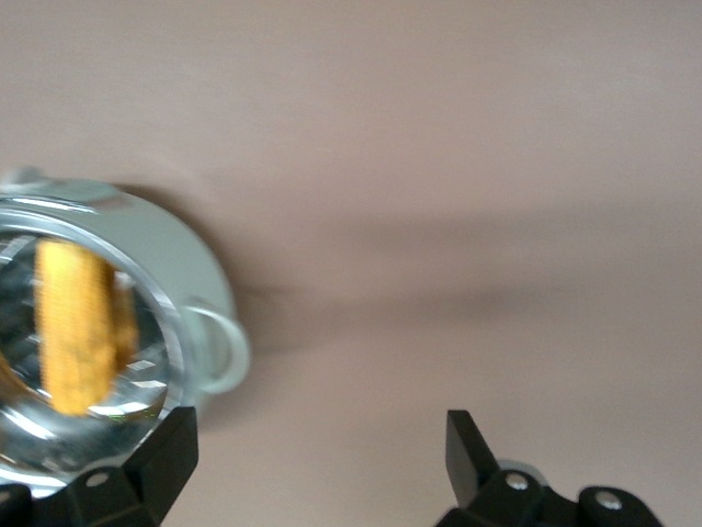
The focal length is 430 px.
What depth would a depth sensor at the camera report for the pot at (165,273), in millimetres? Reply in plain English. I'd say 312 mm.
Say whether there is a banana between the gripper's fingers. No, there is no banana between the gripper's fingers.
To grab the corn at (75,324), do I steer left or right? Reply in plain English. Left, no doubt.
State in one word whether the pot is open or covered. Open
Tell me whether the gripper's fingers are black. Yes, the gripper's fingers are black.
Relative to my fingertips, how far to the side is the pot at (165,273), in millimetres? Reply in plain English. Best guess: 127 mm left.
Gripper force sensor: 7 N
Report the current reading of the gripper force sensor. The gripper force sensor reads 7 N.
